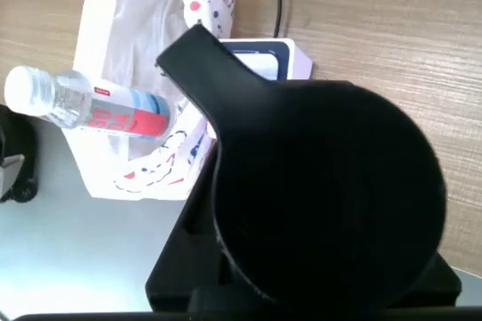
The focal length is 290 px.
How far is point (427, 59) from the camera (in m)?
0.288
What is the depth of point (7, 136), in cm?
150.1
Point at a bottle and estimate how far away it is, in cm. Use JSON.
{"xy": [91, 105], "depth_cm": 27.1}
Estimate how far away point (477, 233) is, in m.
0.262
